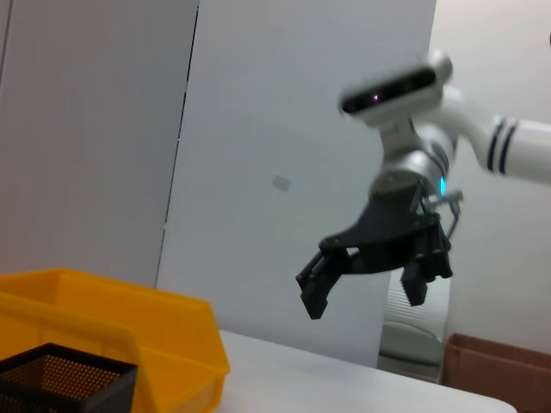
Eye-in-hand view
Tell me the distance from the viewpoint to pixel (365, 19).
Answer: Roughly 881mm.
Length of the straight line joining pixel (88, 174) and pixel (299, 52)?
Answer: It comes to 415mm.
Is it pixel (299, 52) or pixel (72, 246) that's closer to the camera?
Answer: Pixel (72, 246) is closer.
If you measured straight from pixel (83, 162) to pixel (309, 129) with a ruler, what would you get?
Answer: About 379mm.
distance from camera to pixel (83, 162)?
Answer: Depth: 702mm.
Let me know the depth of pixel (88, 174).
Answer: I'd estimate 716mm.
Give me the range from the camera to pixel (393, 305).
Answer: It's roughly 2830mm from the lens.
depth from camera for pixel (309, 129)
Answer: That's 897mm.
